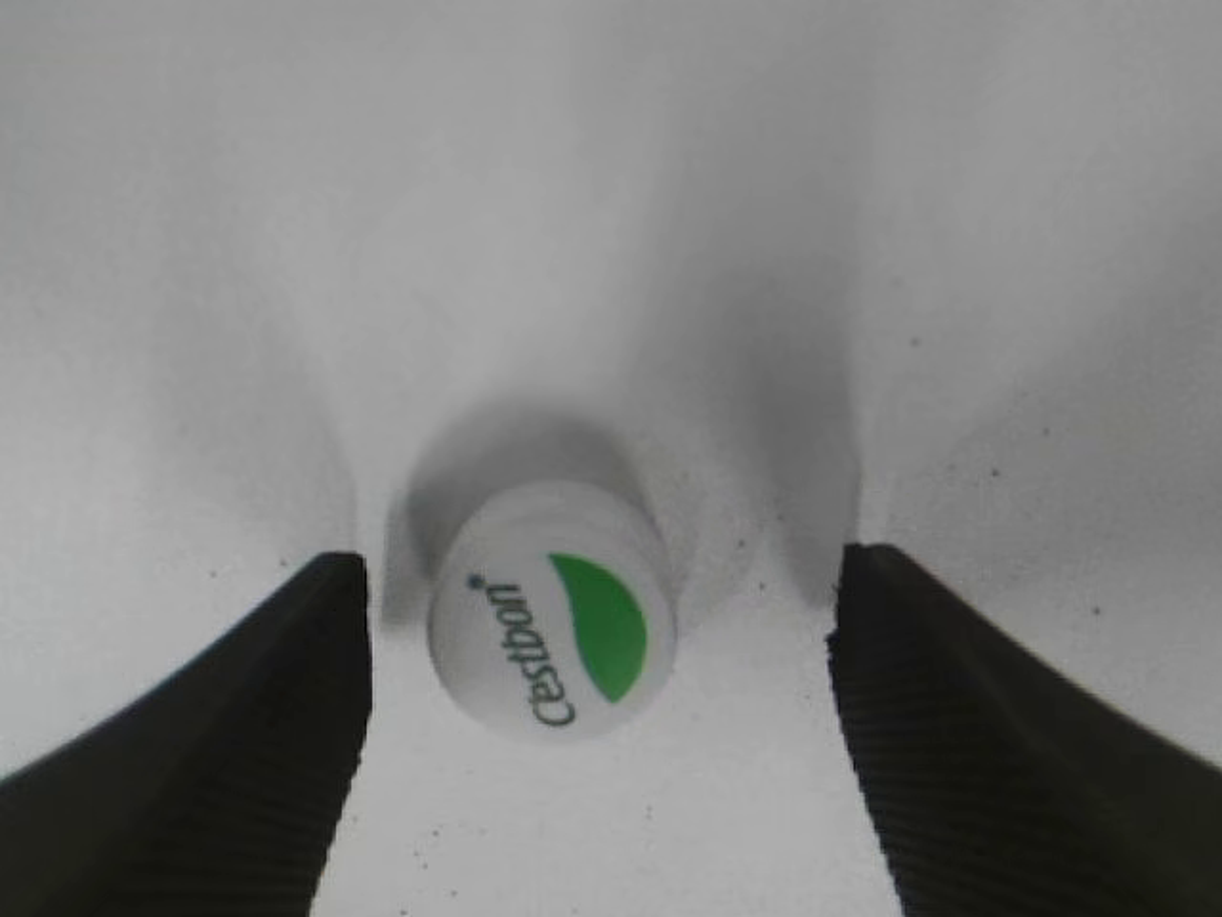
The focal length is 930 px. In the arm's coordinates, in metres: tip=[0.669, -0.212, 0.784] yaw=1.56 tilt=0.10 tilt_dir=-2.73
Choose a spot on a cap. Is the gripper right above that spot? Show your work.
Cap: pixel (552, 629)
Where the gripper would land: (606, 619)
Error right in the picture ≈ -0.006 m
Error up in the picture ≈ 0.006 m
Picture right, in the arm's axes = (cos(yaw), sin(yaw)) = (cos(1.56), sin(1.56)) = (0.011, 1.000)
Picture up, in the arm's axes = (-sin(yaw), cos(yaw)) = (-1.000, 0.011)
Move = error right × picture right + error up × picture up = -0.006 × (0.011, 1.000) + 0.006 × (-1.000, 0.011) = (-0.006, -0.006) m
New position = tip + move = (0.669, -0.212) + (-0.006, -0.006) = (0.663, -0.218) m
Length of the move = √((-0.006)² + (-0.006)²) = 0.008 m
Lined up (within 0.02 m)? 0.008 < 0.02, so yes
